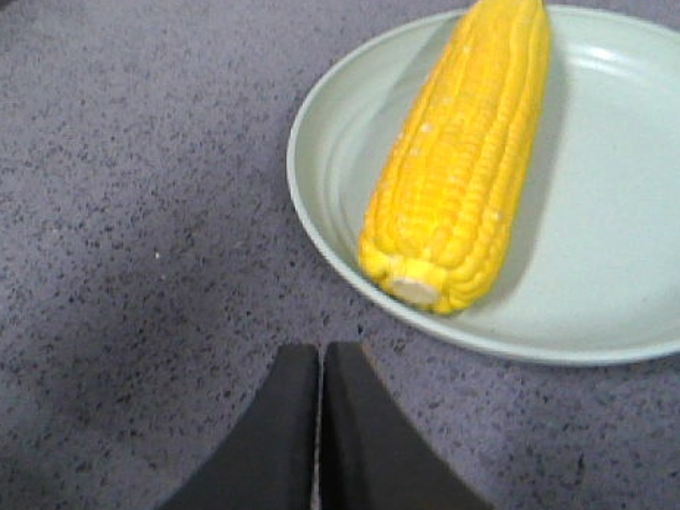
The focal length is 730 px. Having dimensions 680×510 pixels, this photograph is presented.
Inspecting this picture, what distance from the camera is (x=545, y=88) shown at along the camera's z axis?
332 millimetres

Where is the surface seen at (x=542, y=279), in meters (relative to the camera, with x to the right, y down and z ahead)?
(0.075, 0.009, 0.271)

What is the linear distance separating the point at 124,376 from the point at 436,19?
21.0 centimetres

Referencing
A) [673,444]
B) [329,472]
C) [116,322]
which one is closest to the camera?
[329,472]

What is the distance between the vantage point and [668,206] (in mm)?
291

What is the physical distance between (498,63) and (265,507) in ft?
0.831

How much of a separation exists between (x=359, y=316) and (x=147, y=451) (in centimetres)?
8.5

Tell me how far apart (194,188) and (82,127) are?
7.3 centimetres

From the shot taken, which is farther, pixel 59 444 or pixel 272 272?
pixel 272 272

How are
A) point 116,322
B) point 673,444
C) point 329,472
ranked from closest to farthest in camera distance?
1. point 329,472
2. point 673,444
3. point 116,322

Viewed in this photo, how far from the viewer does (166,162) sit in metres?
0.325

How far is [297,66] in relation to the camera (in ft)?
1.197

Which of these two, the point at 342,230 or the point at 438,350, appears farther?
the point at 342,230

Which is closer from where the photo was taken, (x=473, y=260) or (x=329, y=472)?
(x=329, y=472)

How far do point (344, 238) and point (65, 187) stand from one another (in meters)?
0.131

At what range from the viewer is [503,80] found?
0.945 feet

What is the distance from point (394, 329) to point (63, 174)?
168mm

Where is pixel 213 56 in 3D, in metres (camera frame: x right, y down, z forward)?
(-0.065, -0.103, 0.372)

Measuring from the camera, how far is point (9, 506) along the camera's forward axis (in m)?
0.232

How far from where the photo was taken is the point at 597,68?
1.113 ft

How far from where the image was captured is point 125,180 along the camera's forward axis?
0.320 meters

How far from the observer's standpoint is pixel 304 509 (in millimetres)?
76

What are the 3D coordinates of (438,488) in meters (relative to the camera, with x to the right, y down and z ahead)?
(0.010, 0.024, 0.077)
